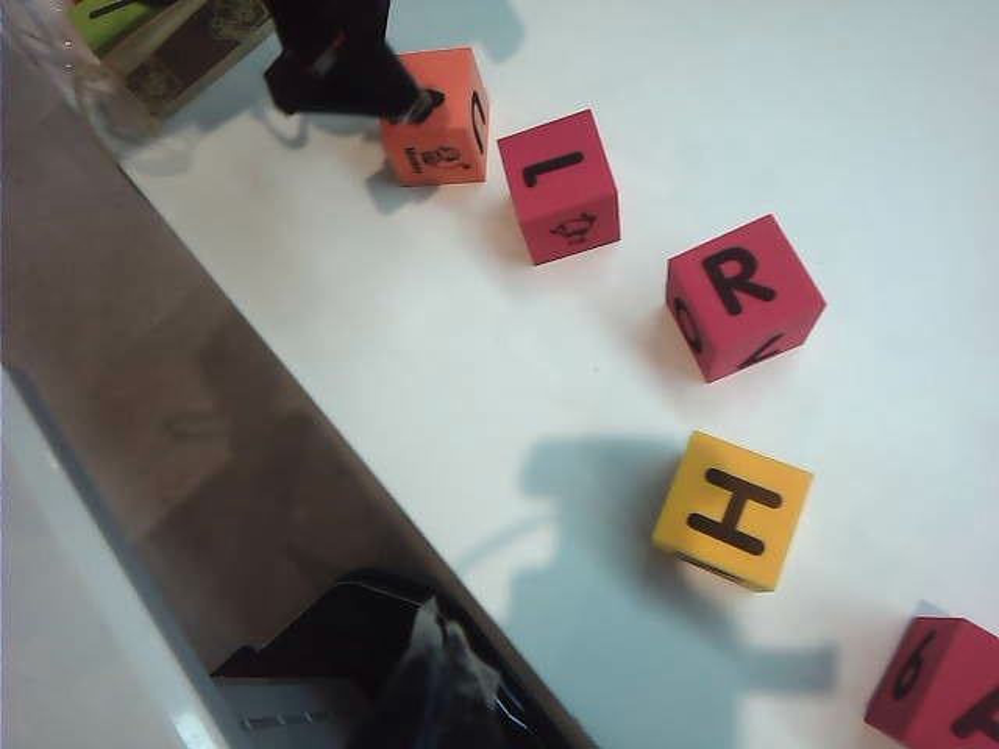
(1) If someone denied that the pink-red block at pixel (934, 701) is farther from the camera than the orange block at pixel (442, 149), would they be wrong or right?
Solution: right
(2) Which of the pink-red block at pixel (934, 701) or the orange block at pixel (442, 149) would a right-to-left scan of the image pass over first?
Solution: the pink-red block
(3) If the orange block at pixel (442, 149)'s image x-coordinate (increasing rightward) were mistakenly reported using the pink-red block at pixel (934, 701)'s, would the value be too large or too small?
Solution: too large
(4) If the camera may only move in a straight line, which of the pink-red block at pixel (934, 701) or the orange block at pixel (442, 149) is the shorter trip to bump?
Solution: the pink-red block
